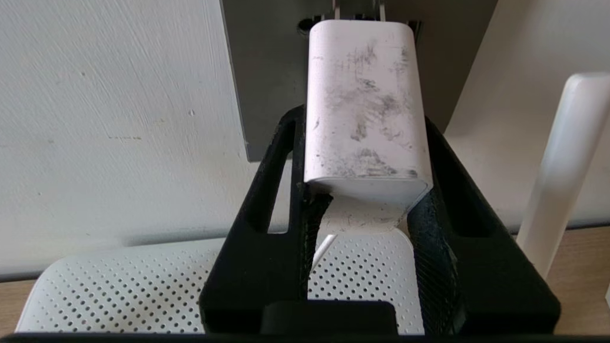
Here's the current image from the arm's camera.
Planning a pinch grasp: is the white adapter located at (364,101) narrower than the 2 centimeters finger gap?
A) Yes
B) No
B)
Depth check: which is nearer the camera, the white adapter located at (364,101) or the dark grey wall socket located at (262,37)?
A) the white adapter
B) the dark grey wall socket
A)
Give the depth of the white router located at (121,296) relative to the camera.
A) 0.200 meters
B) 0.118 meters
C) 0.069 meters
A)
